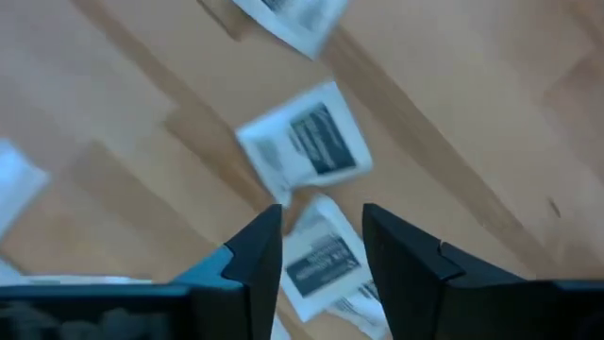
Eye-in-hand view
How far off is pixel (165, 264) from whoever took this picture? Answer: 173 millimeters.
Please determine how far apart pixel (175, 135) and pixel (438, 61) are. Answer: 140 millimeters.
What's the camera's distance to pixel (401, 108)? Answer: 157 millimeters.
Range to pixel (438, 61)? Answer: 153 millimeters.
